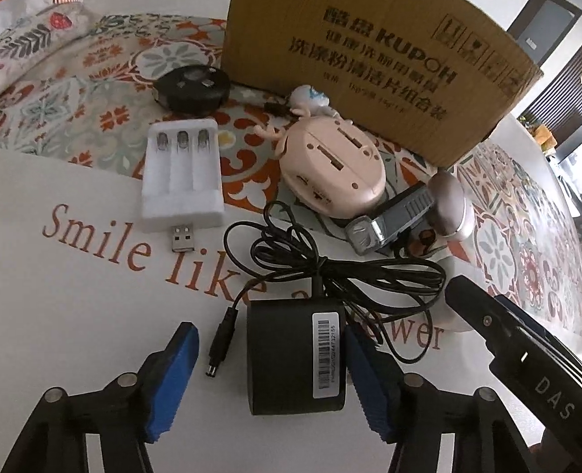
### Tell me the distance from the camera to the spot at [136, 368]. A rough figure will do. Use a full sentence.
The spot at [136, 368] lies at roughly 0.11 metres from the camera.

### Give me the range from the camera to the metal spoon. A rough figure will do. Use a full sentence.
I don't see the metal spoon anywhere in the frame.

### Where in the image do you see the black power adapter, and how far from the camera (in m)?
[295, 355], 0.10 metres

